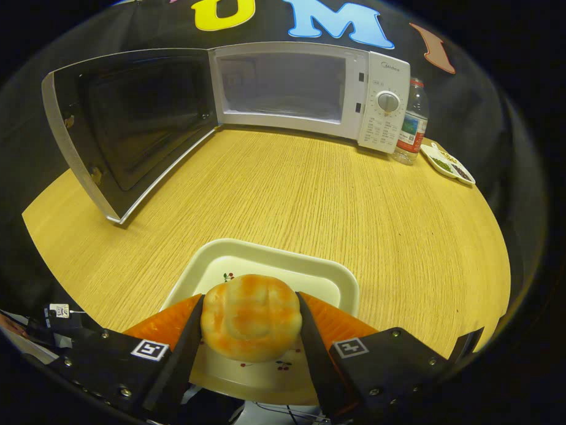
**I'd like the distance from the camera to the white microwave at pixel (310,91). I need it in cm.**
32 centimetres

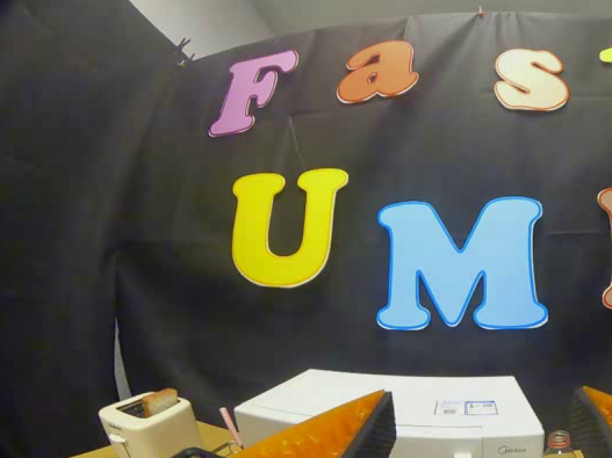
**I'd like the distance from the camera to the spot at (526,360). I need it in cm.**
59 centimetres

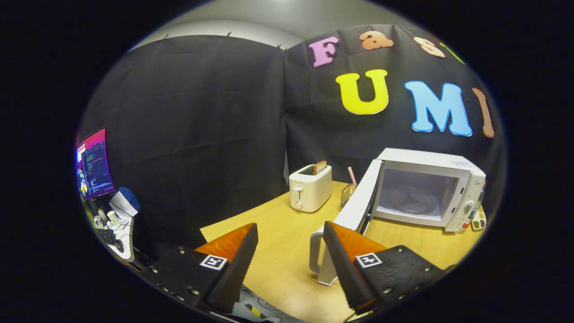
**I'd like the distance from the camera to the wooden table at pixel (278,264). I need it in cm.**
29 centimetres

